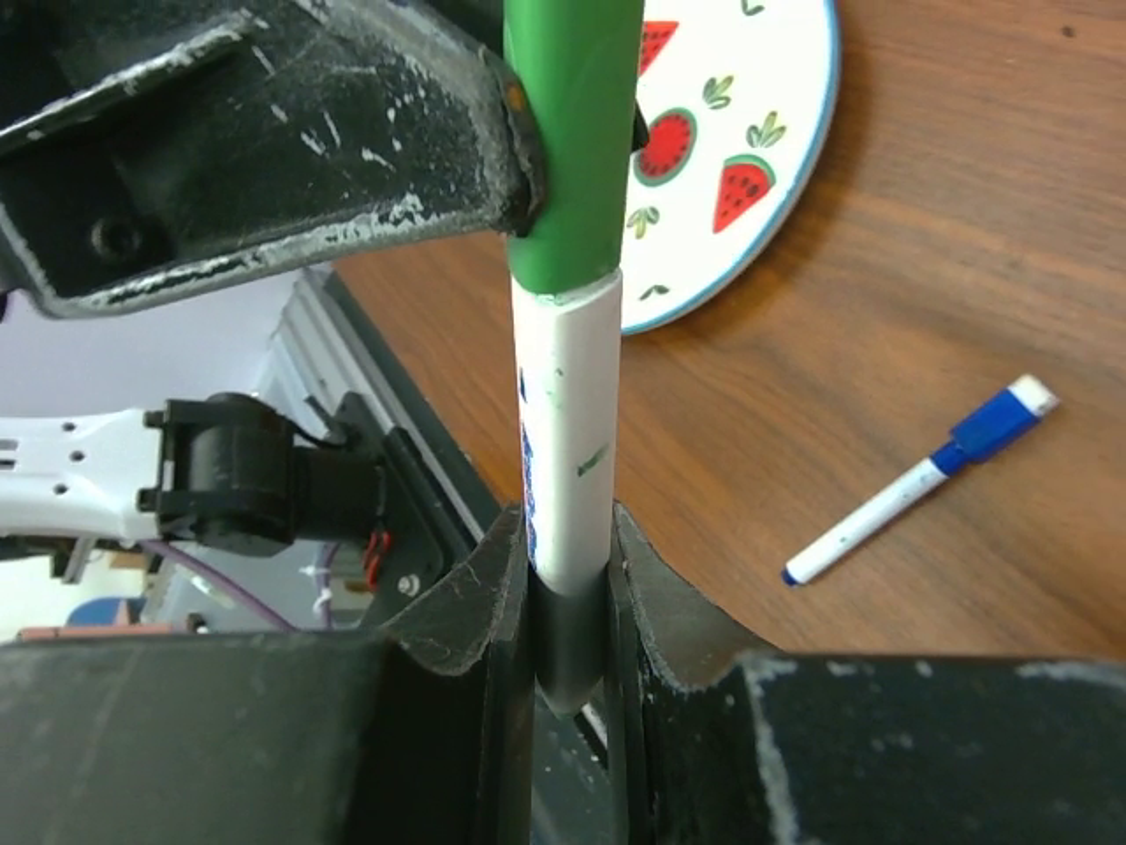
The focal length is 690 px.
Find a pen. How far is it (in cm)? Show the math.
Position in the image: (1026, 400)
Endpoints: (787, 581), (1046, 387)
Span in pixels = sqrt((1046 - 787)^2 + (581 - 387)^2) = 324 px
Physical span: about 11.1 cm
Depth = focal length * physical span / span in pixels = 690 * 11.1 / 324 = 23.6 cm
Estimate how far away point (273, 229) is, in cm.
8.6
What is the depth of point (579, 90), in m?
0.06
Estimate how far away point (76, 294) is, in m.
0.10
